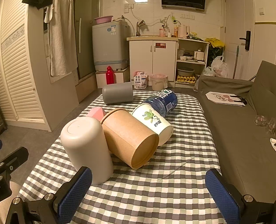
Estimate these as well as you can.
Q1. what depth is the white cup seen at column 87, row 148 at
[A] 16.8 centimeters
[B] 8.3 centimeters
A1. A

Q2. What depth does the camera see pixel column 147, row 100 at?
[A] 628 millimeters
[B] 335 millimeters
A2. B

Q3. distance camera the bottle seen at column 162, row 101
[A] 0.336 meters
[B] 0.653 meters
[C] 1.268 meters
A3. A

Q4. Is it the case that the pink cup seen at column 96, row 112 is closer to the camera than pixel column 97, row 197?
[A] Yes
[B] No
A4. B

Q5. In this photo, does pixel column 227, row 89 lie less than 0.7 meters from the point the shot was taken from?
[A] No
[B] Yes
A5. A

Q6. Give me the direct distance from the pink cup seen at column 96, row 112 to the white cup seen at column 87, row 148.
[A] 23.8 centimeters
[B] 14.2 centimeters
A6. B

